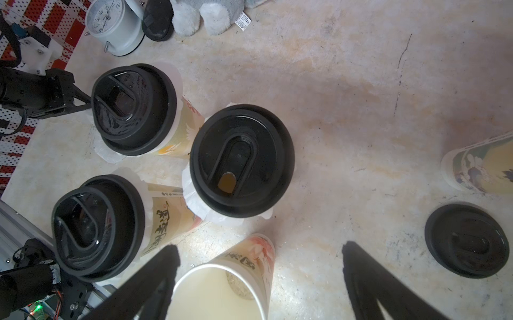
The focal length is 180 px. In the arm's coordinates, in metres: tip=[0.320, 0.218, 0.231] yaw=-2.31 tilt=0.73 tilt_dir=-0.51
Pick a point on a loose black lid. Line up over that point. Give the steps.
Loose black lid: pixel (466, 240)
Spot straight below the gripper: (284, 221)
Gap right in the picture: about 0.243 m
Gap up in the picture: about -0.017 m
Picture right, in the arm's axes = (cos(yaw), sin(yaw)) = (cos(-2.31), sin(-2.31)) = (-0.674, -0.739)
Picture up, in the arm's axes = (-sin(yaw), cos(yaw)) = (0.739, -0.674)
Move = gap right * picture right + gap up * picture up = 0.243 * (-0.674, -0.739) + (-0.017) * (0.739, -0.674) = (-0.176, -0.168) m
Target = tip + move = (0.320, 0.218) + (-0.176, -0.168) = (0.144, 0.050) m
Length of the move = sqrt((-0.176)^2 + (-0.168)^2) = 0.243 m
Lined up before the move (within 0.02 m)? 0.243 >= 0.02, so no
